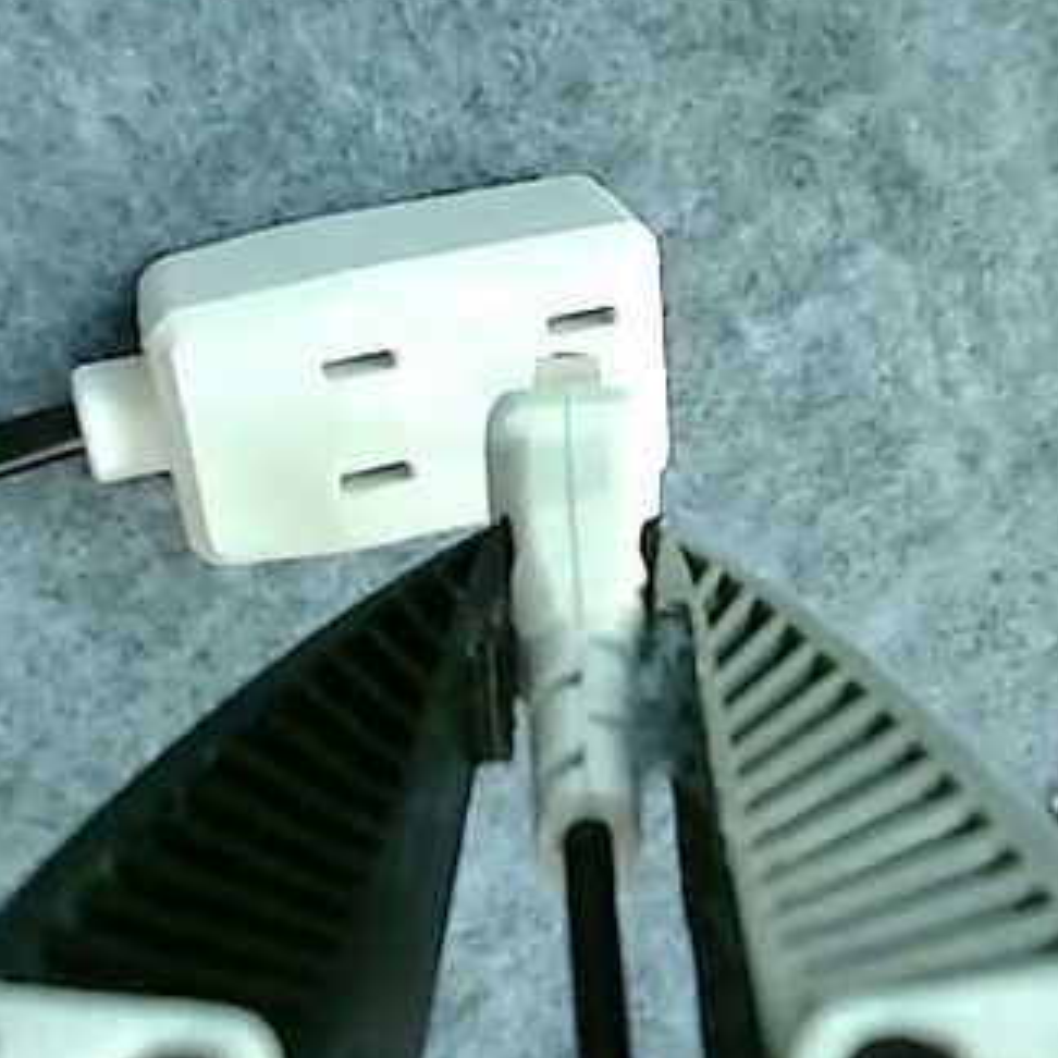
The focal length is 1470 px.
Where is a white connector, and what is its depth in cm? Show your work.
Location: (321, 370)
Edges: (82, 427), (661, 327)
Span in pixels = √((661 - 82)² + (427 - 327)²) = 588 px
Physical span ≈ 5.8 cm
Depth = focal length × physical span / span in pixels = 1470 × 5.8 / 588 = 14.5 cm
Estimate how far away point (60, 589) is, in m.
0.16
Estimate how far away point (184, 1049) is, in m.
0.07
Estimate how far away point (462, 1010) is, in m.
0.20
